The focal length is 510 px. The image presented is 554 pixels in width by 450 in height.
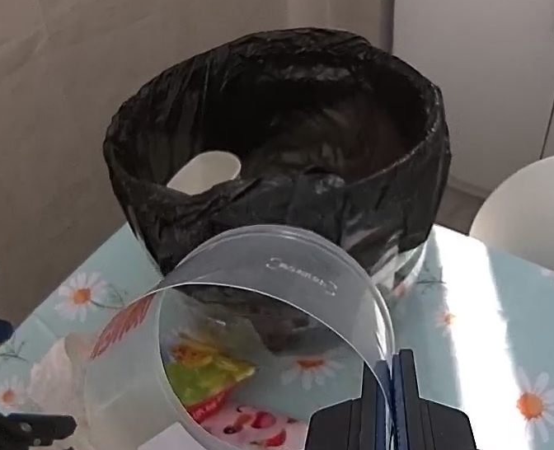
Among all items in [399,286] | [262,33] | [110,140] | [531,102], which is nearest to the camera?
[110,140]

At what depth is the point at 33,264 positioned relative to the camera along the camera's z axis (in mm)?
703

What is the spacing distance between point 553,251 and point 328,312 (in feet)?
1.462

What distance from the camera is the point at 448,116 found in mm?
1431

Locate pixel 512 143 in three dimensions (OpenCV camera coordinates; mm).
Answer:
(673, -242, 1346)

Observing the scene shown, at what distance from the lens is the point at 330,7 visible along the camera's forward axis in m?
1.081

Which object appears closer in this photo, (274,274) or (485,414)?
(274,274)

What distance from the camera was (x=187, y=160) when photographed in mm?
454

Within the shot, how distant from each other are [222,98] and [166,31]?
38.5cm

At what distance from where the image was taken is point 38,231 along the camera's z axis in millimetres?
694

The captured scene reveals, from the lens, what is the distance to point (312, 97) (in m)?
0.472

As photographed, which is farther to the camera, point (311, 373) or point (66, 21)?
point (66, 21)

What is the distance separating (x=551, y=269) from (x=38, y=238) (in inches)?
26.84

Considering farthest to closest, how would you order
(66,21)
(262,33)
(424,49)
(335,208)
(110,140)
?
(424,49) > (66,21) > (262,33) > (110,140) > (335,208)

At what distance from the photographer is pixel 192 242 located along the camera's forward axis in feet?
0.871

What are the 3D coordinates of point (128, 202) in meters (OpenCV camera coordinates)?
(-0.094, -0.014, 0.309)

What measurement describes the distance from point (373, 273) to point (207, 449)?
0.192 m

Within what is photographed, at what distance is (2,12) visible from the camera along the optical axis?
52.9cm

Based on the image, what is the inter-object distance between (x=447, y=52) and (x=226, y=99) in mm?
1057

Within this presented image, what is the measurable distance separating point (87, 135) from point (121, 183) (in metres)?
0.464

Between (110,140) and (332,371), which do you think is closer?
(110,140)

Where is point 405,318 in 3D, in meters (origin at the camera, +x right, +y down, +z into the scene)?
(0.109, 0.081, 0.421)

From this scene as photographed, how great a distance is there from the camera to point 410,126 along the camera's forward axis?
0.394 meters
